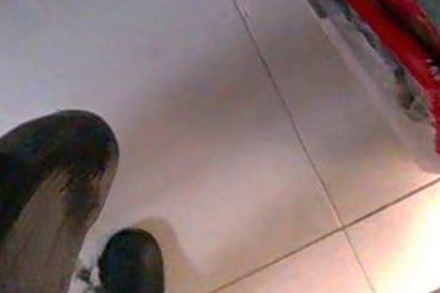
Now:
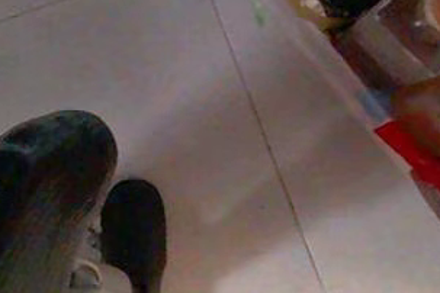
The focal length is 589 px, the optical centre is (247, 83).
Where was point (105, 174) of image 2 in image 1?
on the gripper
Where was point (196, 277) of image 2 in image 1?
[157, 100]
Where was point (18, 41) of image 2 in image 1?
out of view
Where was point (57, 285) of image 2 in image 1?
on the gripper
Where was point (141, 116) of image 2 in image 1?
out of view
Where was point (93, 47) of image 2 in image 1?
out of view
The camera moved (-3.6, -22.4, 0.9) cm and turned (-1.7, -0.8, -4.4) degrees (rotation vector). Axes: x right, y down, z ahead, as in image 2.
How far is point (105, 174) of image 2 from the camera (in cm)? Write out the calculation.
Same point in image 1: it moves with the camera, so can't triangulate
Depth by eye: about 10.1 cm
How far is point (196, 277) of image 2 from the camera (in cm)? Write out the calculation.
Same point in image 1: (157, 100)
Lens distortion: small
Without the rotation = (157, 100) rotated by (1.7, 0.8, 4.4) degrees = (165, 76)
Disparity in y = 76 - 277 = -201 px
Pixels from centre = 76 - 83 = -7 px
Depth = (focal length * move down - pixels from centre * move ahead) / disparity = (589 * (-22.4) - (-7) * 0.9) / (-201) = (-13193.6 - (-6.3)) / (-201) = -13187.3 / (-201) = 65.6 cm
